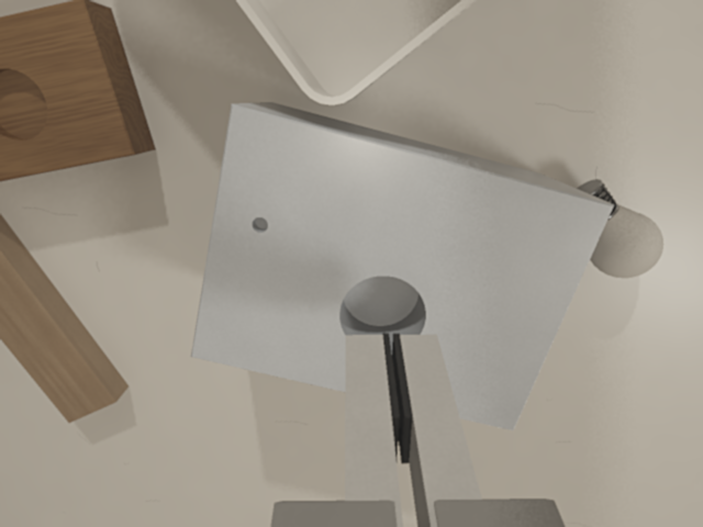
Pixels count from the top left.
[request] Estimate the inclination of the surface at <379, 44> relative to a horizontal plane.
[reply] 0°.
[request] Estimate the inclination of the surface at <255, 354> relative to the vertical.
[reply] 90°.
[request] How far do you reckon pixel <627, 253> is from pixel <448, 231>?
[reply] 8 centimetres.
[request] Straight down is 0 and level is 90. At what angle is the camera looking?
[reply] 19°.
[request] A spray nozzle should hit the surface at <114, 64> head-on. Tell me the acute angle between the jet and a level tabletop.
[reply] 0°.
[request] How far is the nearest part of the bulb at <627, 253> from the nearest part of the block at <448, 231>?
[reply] 1 centimetre.
